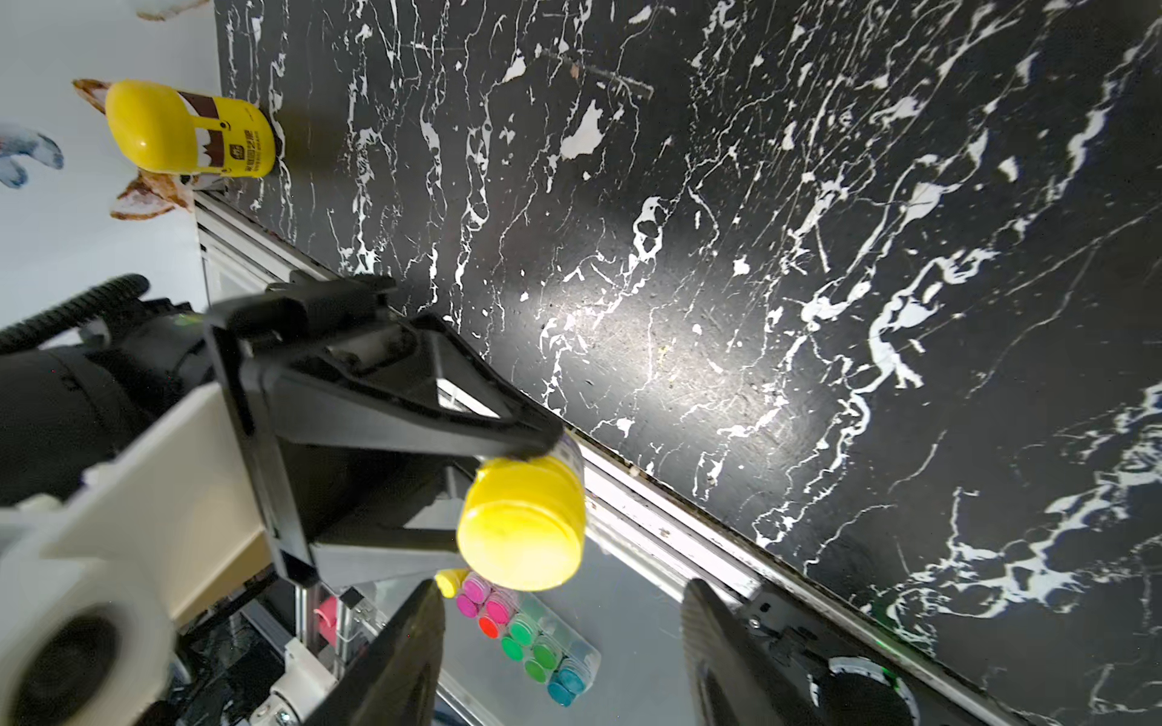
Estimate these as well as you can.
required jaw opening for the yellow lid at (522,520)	3 centimetres
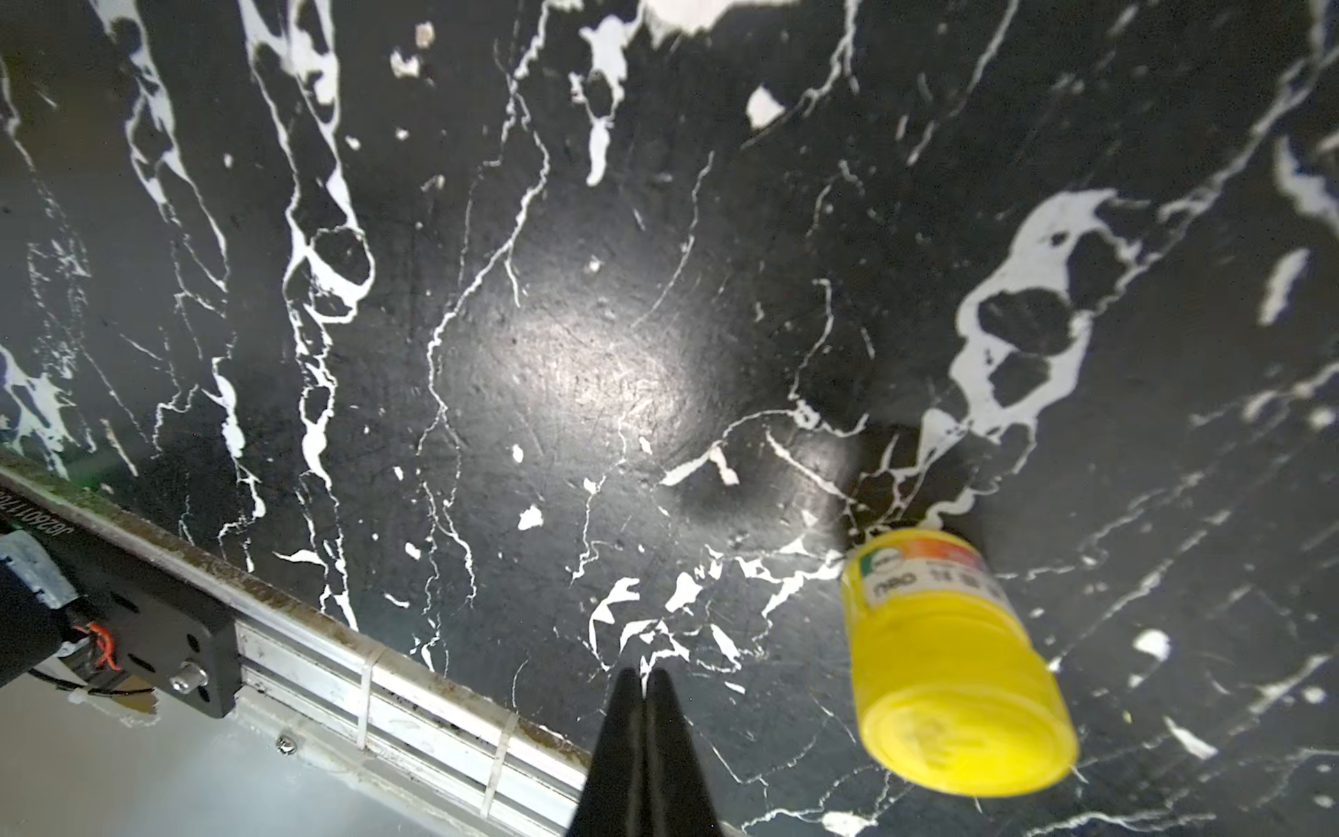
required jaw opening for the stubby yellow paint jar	3 centimetres
